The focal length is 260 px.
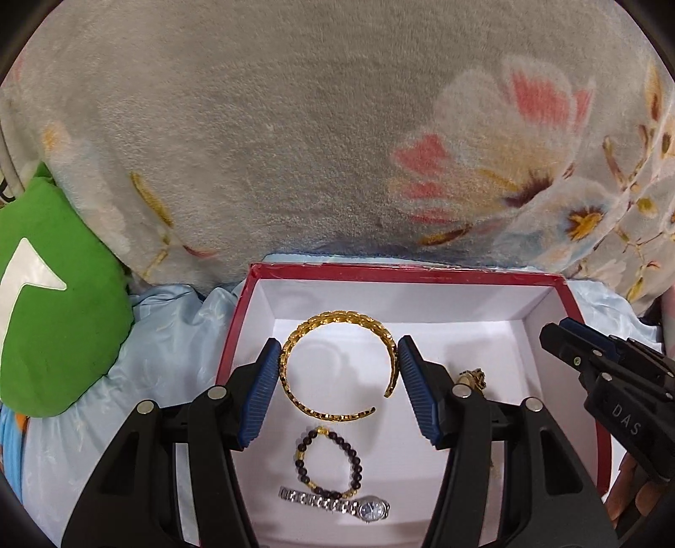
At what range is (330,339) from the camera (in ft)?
0.882

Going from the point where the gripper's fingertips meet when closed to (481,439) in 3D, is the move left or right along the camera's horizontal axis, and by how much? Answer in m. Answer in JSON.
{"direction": "right", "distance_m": 0.040}

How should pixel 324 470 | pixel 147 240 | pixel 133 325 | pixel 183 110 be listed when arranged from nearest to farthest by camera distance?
pixel 183 110
pixel 324 470
pixel 147 240
pixel 133 325

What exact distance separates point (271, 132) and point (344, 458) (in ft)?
0.893

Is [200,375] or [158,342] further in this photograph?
[158,342]

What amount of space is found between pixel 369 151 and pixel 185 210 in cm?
17.0

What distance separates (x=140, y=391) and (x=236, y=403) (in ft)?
0.790

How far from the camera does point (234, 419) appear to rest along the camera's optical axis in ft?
0.221

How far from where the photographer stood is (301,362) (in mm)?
252

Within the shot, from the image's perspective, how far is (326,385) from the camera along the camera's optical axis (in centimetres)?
23.6

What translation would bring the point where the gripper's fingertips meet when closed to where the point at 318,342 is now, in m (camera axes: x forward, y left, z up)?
(0.136, 0.019, -0.037)

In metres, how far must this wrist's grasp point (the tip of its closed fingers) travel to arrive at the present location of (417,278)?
0.119

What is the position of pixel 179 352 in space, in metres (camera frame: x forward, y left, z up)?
(0.234, 0.169, -0.085)

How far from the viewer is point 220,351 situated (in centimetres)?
24.3

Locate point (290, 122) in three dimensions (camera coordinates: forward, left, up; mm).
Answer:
(157, 33, 106)

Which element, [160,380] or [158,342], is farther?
[158,342]

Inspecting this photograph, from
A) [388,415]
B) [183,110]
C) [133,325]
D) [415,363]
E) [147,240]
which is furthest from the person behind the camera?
[133,325]

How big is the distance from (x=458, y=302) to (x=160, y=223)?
1.042 ft

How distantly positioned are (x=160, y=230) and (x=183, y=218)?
4.3cm

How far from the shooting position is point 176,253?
0.258 m

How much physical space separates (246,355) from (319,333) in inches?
3.58

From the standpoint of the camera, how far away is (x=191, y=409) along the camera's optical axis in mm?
64

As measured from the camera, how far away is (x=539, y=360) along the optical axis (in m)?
0.229

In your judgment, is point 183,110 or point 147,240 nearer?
point 183,110

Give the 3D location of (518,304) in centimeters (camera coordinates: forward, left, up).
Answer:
(24.6, -21.0, -3.5)

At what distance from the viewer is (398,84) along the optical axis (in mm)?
131

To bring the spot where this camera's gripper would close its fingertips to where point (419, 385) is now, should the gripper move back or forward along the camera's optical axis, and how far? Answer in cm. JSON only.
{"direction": "back", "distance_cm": 4.4}
